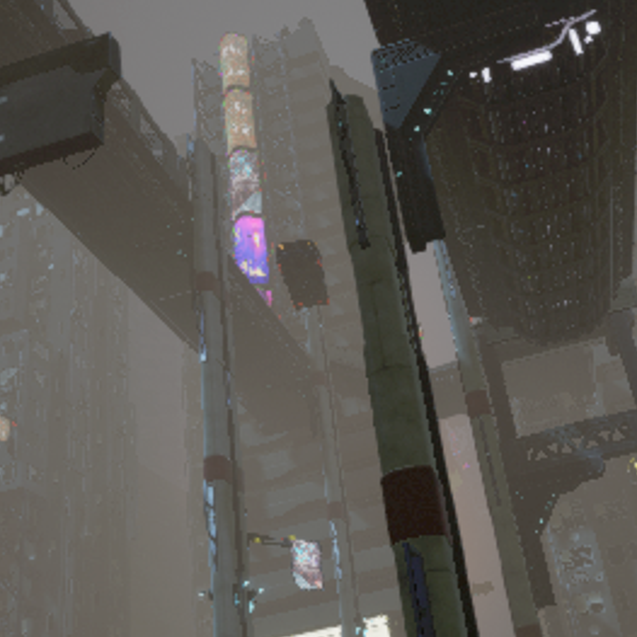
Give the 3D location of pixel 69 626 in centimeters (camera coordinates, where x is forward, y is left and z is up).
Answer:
(6165, 1918, -2434)

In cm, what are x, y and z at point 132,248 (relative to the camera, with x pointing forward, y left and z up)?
(3981, 855, 301)

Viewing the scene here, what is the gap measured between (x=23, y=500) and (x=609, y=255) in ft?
178

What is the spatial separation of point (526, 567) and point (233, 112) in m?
61.8

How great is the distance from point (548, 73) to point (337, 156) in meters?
5.22

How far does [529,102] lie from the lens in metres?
17.3

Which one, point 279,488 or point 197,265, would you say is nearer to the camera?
point 197,265

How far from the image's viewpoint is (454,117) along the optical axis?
19.3 metres

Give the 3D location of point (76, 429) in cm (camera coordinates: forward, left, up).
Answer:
(7179, 2076, -1032)

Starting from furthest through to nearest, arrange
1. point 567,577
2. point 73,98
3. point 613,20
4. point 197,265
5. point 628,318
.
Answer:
point 567,577, point 197,265, point 628,318, point 73,98, point 613,20

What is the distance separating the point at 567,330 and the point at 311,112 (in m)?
54.3

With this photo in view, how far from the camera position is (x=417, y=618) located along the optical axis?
31.5ft

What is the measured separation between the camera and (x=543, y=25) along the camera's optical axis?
16.4 metres

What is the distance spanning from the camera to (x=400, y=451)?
11.7 metres

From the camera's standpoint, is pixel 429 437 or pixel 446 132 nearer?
pixel 429 437

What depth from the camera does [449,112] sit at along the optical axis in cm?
1914

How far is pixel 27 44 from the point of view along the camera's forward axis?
3151 centimetres

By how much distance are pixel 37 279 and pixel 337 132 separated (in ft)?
233

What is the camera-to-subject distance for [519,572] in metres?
24.9

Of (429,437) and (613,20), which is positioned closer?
(429,437)

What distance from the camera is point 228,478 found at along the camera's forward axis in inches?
1229

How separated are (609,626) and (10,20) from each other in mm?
42346

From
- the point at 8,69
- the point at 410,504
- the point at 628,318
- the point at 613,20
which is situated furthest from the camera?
the point at 628,318
